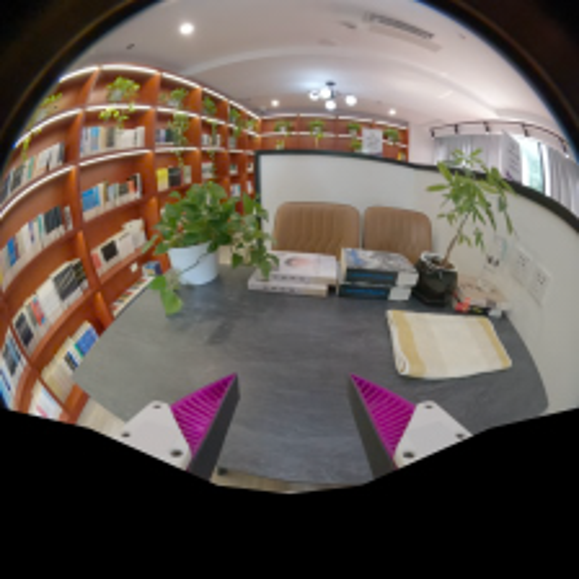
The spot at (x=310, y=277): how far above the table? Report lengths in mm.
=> 45 millimetres
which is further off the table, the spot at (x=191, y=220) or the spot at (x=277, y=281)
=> The spot at (x=191, y=220)
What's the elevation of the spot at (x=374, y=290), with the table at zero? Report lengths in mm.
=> 25 millimetres
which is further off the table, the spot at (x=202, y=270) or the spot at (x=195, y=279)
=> The spot at (x=202, y=270)
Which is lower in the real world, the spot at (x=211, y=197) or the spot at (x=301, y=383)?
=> The spot at (x=301, y=383)
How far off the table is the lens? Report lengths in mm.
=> 322 millimetres
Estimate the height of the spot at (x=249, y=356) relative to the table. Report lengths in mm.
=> 0 millimetres
